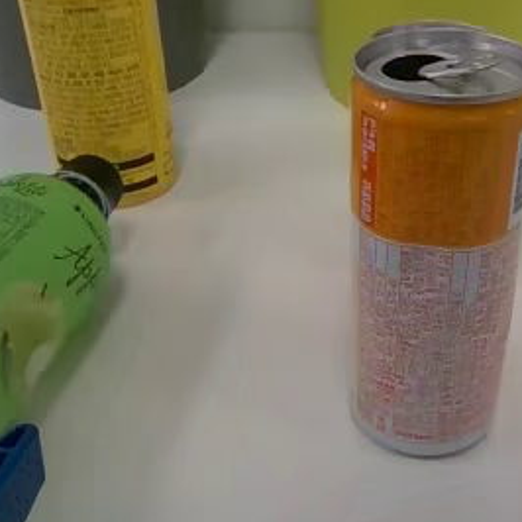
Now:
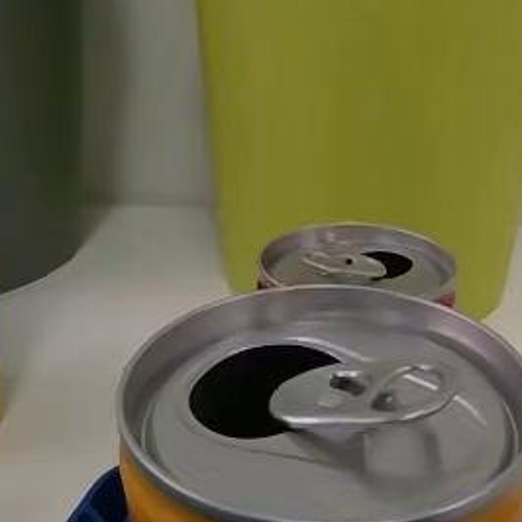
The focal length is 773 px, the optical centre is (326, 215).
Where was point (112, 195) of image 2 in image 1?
[227, 24]
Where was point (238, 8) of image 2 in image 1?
out of view
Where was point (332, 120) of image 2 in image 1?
out of view
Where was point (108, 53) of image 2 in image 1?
out of view
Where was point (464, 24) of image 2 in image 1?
out of view
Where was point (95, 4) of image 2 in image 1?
out of view
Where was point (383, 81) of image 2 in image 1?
out of view
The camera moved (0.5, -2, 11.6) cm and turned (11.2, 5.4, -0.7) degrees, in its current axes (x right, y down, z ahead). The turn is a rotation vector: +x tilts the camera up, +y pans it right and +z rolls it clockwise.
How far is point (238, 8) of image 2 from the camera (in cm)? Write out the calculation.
Match in image 1: out of view, so can't triangulate
Estimated depth ≈ 32.7 cm
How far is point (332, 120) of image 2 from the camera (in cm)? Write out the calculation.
Match in image 1: out of view, so can't triangulate
Estimated depth ≈ 33.1 cm
